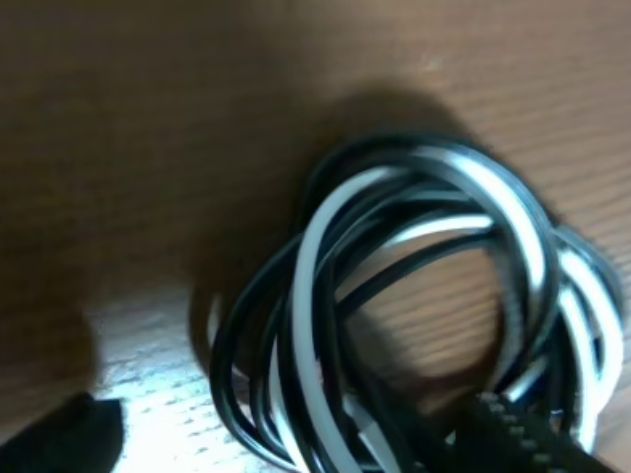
Guess how far the spot at (x=332, y=267) is from the lens. Answer in cm. No need to be exact. Number only.
10

Depth of the spot at (x=401, y=4) from the viewer? Answer in cm. No need to be exact. Number only.
12

Please report the distance between the lens and the spot at (x=203, y=403). Answer in cm. No need to be exact. Number only.
11

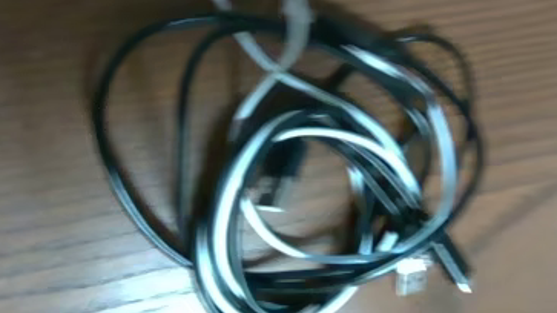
Guess how far the spot at (x=75, y=77) is from the lens. Answer in cm. No need to be exact. Number only.
18

Depth of the spot at (x=32, y=206) from the viewer? Answer in cm. No need to be exact. Number only.
18

Please report the distance between the lens and the spot at (x=195, y=301). Answer in cm. No need to be exact. Number only.
19

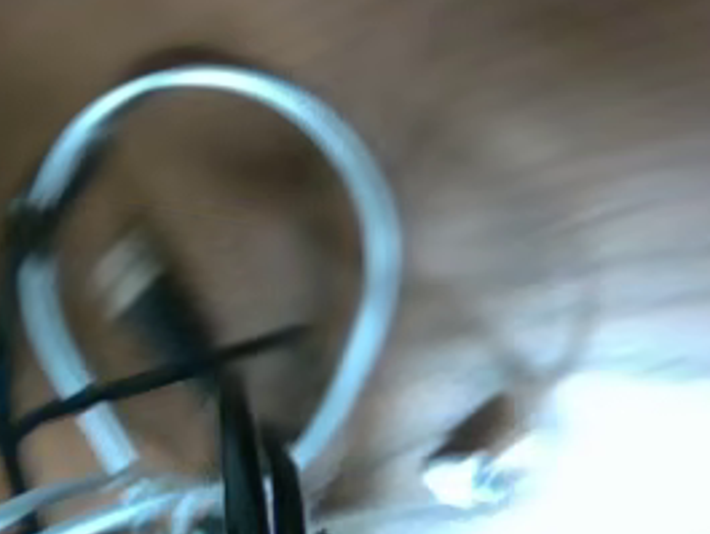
Guess how far the spot at (x=239, y=216) is from the lens. Answer in cm. No need to be exact. Number only.
19

Depth of the spot at (x=676, y=425) from the viewer? Answer in cm. No need to be exact. Number only.
17

Please report the distance between the lens and the spot at (x=338, y=132). Answer in cm. No need to be exact. Number only.
18

